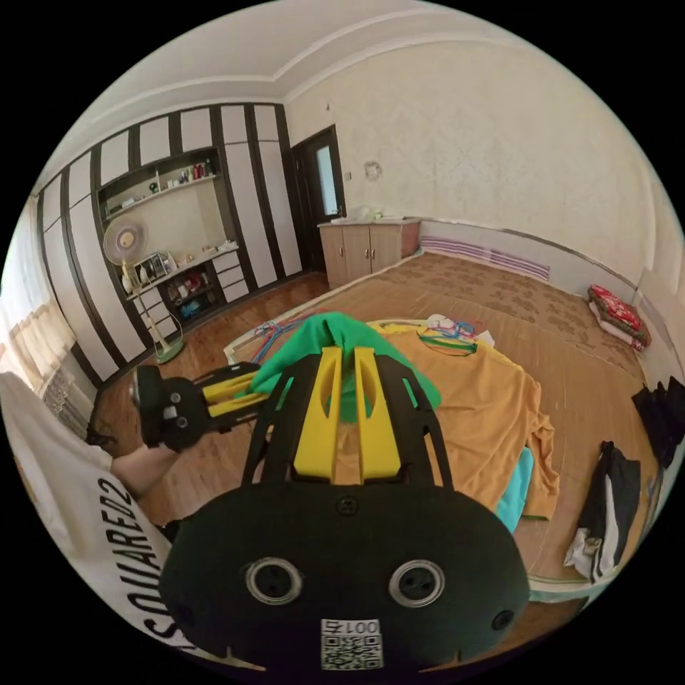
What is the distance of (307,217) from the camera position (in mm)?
2714

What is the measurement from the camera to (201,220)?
2050 millimetres

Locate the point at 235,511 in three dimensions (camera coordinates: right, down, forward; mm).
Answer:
(-30, 45, 39)

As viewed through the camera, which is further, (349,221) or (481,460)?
(349,221)

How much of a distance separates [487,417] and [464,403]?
0.07m

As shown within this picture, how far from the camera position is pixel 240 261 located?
2395mm

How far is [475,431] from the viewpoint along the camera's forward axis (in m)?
0.35

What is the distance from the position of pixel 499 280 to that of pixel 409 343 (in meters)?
1.20

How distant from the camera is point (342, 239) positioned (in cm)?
199.8

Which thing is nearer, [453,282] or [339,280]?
[453,282]

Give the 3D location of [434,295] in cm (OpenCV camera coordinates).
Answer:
(49.8, -28.7, 101.6)

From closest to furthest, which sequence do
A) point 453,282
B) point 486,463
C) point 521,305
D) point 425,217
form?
1. point 486,463
2. point 521,305
3. point 453,282
4. point 425,217

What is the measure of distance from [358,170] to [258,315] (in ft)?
6.90

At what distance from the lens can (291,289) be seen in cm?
285.1

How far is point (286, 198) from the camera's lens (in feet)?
7.99

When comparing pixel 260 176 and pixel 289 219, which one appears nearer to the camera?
pixel 260 176

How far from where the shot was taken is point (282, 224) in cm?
259.0

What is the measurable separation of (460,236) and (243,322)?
8.146ft

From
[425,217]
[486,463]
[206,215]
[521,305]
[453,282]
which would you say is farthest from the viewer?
[206,215]

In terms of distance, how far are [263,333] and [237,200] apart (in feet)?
8.11

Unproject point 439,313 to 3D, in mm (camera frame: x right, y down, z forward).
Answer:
(439, -154, 854)

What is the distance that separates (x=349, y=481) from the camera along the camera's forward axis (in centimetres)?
31.6

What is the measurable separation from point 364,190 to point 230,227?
184.0 cm
